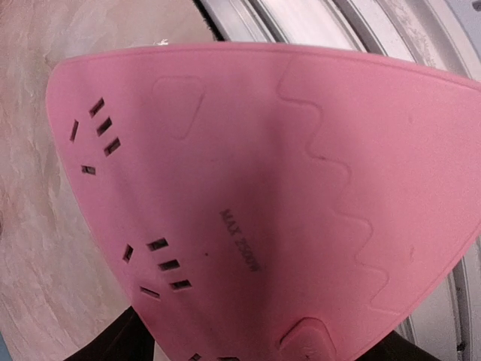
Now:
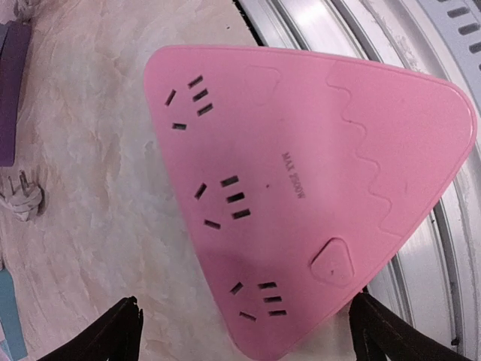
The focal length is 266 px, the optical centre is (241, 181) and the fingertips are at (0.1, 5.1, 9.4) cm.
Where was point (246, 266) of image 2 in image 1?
[200, 340]
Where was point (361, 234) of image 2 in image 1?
[344, 310]
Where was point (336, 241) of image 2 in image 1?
[309, 324]
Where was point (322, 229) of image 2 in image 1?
[288, 308]
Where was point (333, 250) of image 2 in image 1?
[306, 335]
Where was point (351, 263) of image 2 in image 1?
[332, 344]
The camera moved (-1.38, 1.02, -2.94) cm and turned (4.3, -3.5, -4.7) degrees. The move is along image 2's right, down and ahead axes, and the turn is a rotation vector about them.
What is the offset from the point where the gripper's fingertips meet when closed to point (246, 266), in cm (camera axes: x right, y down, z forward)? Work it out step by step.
In image 1: (200, 340)
Lens distortion: too large to triangulate
Estimated depth ~ 9.7 cm
Right of the camera = (x - centre x) * depth / focal length = (246 - 241) * 9.7 / 266 = 0.2 cm
Down from the camera = (y - centre y) * depth / focal length = (266 - 181) * 9.7 / 266 = 3.1 cm
Offset = (right, down, depth) - fingertips = (0.2, 3.1, 9.7) - (0.1, 5.1, 9.4) = (0.1, -2.0, 0.3) cm
Between the fingers? maybe
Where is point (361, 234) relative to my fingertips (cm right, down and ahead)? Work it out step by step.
In image 1: (344, 310)
Lens distortion: noticeable, but triangulation still works here
With the camera's turn undone = (344, 310) rotated by (-4.3, 3.5, 4.7) degrees = (355, 349)
Shift in y = 349 - 234 = 115 px
Pixels from centre = 349 - 181 = 168 px
Depth = (focal length * move down - pixels from centre * move ahead) / shift = (266 * 1.02 - 168 * (-2.94)) / 115 = (271.32 - (-493.92)) / 115 = 765.24 / 115 = 6.7 cm
Right of the camera ~ 3.3 cm
Down from the camera ~ 1.4 cm
Offset = (right, down, depth) - fingertips = (3.3, 1.4, 6.7) - (0.1, 5.1, 9.4) = (3.2, -3.7, -2.7) cm
Between the fingers? no
